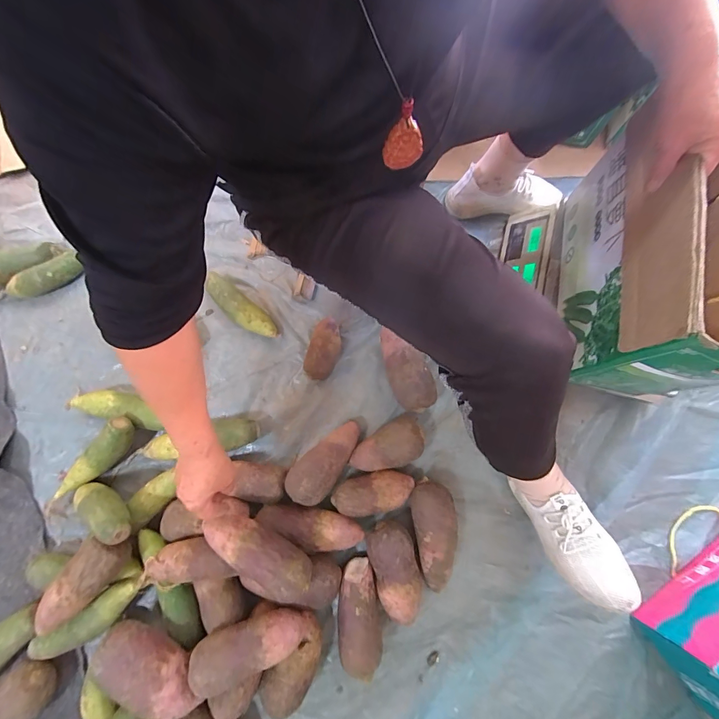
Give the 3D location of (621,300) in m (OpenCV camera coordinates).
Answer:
(0.332, -0.075, 0.429)

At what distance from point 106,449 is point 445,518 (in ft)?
1.970

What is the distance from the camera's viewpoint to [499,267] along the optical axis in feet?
1.008

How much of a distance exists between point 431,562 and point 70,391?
2.502ft

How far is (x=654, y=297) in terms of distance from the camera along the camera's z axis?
0.371 meters

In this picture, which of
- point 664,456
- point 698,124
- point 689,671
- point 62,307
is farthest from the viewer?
point 62,307

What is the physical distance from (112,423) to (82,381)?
0.190 meters

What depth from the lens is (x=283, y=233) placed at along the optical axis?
1.327 feet

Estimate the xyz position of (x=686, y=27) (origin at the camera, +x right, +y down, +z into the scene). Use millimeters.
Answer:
(307, -312, 317)

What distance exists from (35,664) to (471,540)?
74.7cm

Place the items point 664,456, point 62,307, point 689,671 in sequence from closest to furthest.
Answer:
point 689,671 → point 664,456 → point 62,307

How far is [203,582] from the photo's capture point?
21.44 inches

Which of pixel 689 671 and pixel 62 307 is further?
pixel 62 307

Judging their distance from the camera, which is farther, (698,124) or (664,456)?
(664,456)

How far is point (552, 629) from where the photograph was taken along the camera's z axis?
57.7 cm

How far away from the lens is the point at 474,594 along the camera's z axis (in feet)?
1.945

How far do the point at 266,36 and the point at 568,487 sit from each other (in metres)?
0.606

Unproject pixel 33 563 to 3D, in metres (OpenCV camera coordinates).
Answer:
(-0.551, 0.345, 0.572)

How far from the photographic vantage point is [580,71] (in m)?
0.447

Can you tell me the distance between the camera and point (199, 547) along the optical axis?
53.9 cm

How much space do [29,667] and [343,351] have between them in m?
0.726

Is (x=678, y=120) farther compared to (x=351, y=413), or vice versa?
(x=351, y=413)

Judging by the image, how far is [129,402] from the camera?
62.1 centimetres
